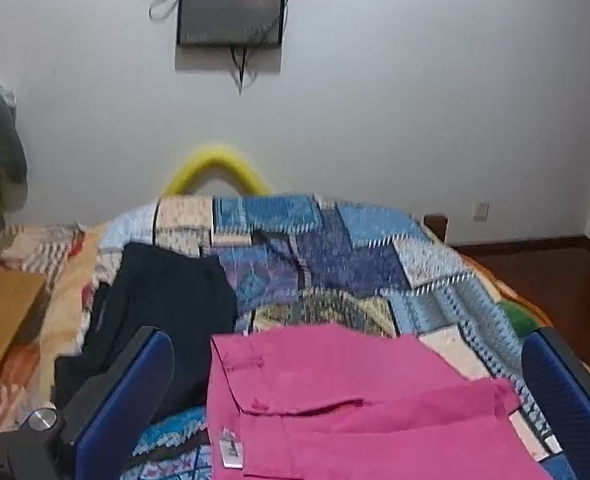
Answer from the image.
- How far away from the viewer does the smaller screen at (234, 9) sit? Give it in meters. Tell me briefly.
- The smaller screen at (234, 9) lies at roughly 1.324 m from the camera.
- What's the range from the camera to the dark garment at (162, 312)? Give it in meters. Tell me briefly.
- The dark garment at (162, 312) appears at a camera distance of 0.587 m.
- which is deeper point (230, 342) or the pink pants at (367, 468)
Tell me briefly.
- Looking at point (230, 342) and the pink pants at (367, 468), the one further back is point (230, 342).
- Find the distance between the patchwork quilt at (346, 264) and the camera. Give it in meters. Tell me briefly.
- From the viewpoint of this photo, the patchwork quilt at (346, 264) is 0.822 m away.
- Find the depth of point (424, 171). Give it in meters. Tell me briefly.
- The estimated depth of point (424, 171) from the camera is 1.790 m.
